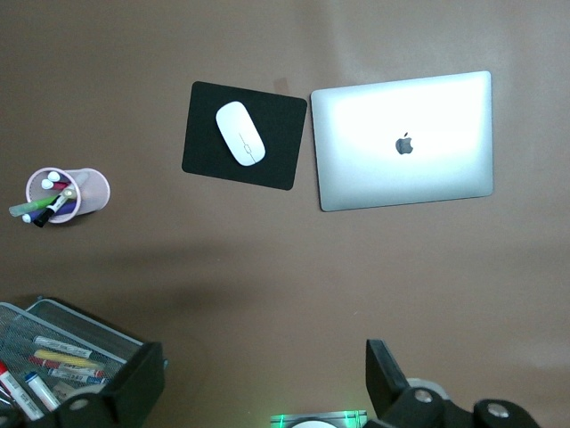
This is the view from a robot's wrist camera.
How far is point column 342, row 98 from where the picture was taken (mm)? Roughly 591 millimeters from the viewpoint.
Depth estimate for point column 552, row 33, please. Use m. About 0.563 meters from the camera.
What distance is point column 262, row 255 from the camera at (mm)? The depth is 650 millimeters.
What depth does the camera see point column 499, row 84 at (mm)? It's about 579 millimeters away.
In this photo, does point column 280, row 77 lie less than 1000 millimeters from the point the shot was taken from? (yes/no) Yes.
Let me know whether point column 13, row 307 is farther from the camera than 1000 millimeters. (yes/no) No.
